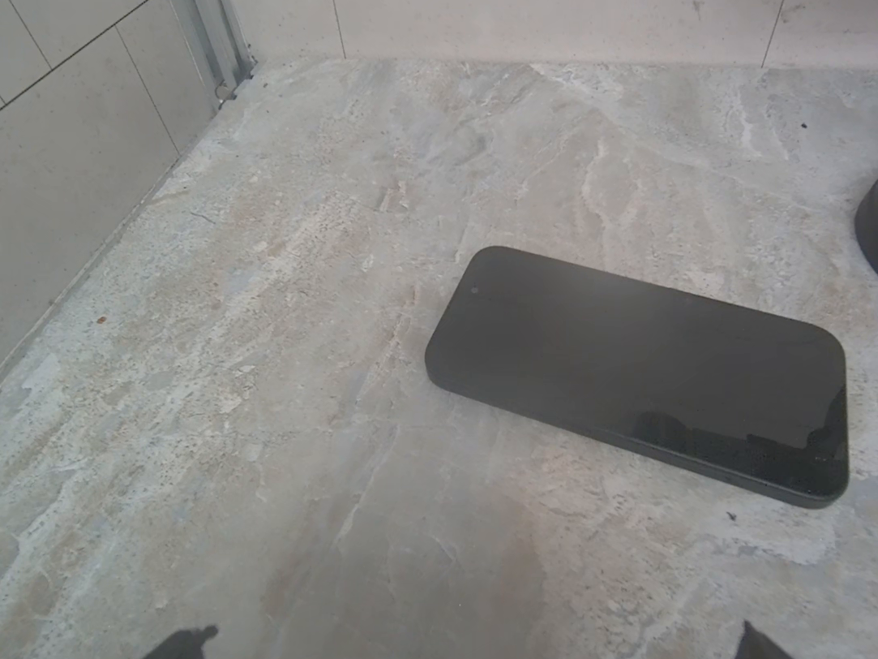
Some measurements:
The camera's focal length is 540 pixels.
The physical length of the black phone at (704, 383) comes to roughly 14.6 centimetres.
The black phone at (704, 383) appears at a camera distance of 19.2 centimetres.
